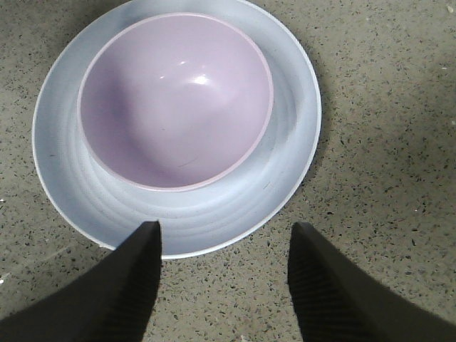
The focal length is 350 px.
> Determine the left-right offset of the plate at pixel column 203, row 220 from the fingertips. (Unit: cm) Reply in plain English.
The off-center distance of the plate at pixel column 203, row 220 from the gripper centerline is 1.7cm left.
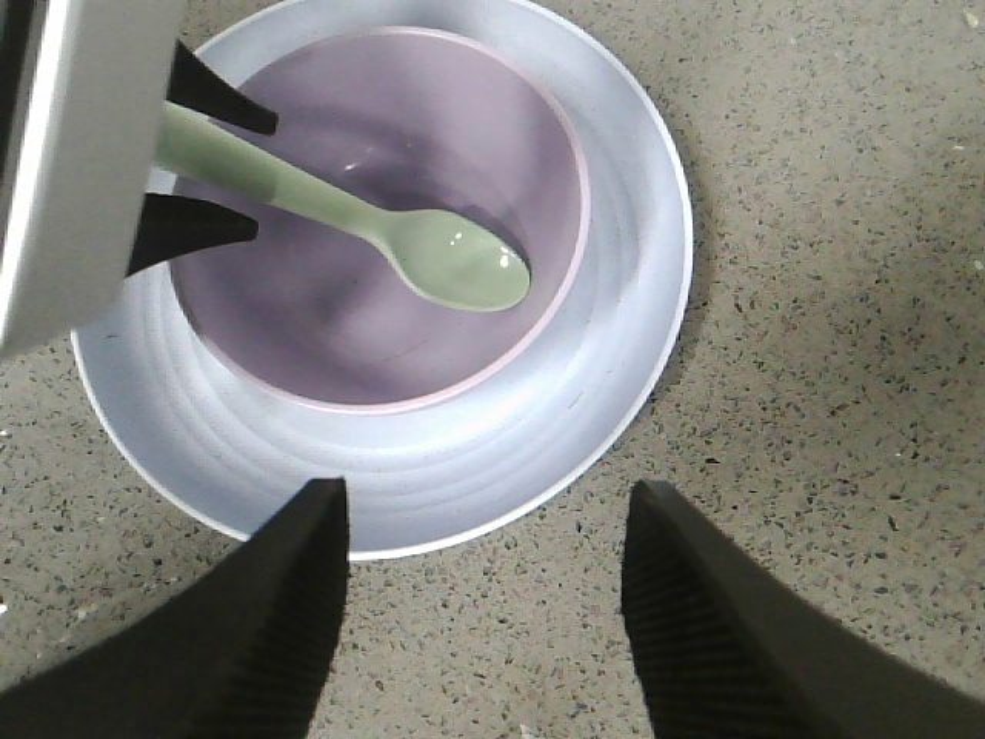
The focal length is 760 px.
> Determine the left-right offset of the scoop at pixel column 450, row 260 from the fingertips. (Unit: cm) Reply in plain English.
The off-center distance of the scoop at pixel column 450, row 260 from the gripper centerline is 1.4cm left.
